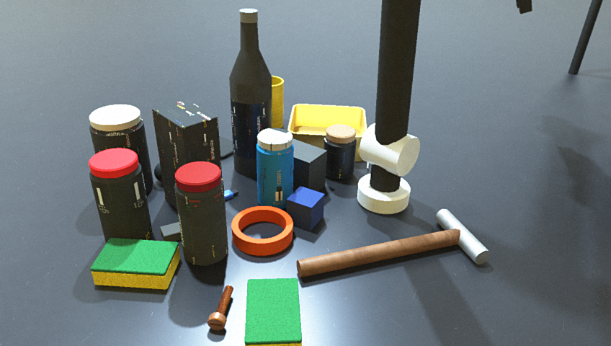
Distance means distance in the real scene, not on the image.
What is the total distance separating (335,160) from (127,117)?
0.370 m

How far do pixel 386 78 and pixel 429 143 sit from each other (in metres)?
0.392

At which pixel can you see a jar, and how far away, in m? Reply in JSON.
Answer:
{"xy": [274, 167], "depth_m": 0.756}

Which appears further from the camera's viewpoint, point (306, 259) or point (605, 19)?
point (605, 19)

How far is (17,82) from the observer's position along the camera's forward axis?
1284 millimetres

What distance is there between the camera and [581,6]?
2470 millimetres

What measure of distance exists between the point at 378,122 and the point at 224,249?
31.1 centimetres

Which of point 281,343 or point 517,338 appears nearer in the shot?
point 281,343

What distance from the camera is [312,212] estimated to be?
0.746 m

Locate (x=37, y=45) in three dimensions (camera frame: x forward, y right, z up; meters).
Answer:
(1.578, -0.904, 0.429)

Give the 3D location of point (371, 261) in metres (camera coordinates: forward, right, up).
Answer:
(0.689, 0.097, -0.130)

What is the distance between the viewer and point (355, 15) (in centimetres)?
211.7

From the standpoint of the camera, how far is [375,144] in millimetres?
766

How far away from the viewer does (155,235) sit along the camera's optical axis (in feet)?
2.429

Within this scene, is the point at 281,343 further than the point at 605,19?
No

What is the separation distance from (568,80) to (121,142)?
1325 millimetres

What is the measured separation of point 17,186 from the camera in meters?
0.847

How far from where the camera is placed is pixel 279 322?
0.565 metres
